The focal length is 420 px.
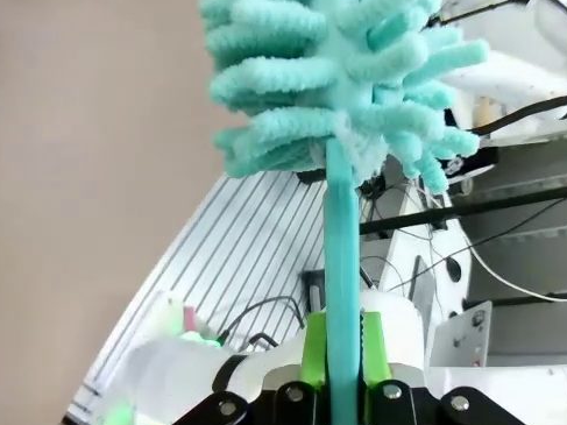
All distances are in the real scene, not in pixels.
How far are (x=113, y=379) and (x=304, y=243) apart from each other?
20.30 inches

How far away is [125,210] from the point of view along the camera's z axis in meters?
0.446

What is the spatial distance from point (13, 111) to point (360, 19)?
38.8 centimetres

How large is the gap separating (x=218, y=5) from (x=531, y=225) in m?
3.478

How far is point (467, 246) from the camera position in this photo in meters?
1.533

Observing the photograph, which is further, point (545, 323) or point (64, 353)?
point (545, 323)

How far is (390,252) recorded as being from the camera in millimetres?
1028

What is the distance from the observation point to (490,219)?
10.757 ft

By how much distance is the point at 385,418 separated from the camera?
9.0 cm

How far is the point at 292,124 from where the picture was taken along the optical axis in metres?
0.105

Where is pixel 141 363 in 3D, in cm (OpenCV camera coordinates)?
(-20.0, 20.9, 54.1)

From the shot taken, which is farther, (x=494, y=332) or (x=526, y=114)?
(x=494, y=332)

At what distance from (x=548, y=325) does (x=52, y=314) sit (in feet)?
9.815

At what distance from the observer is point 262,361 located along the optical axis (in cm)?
43.5

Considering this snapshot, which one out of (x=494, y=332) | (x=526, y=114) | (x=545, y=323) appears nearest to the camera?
(x=526, y=114)

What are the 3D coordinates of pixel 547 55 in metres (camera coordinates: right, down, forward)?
(2.136, -1.307, 2.810)

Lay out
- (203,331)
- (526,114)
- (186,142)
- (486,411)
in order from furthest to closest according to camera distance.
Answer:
(526,114) > (203,331) > (186,142) > (486,411)

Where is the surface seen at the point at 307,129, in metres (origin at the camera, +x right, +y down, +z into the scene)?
(0.006, -0.021, 0.107)

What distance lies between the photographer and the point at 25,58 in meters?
0.367

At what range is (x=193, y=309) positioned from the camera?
0.646m

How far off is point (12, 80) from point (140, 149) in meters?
0.173

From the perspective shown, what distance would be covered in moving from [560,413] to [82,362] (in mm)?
444

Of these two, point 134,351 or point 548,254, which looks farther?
point 548,254
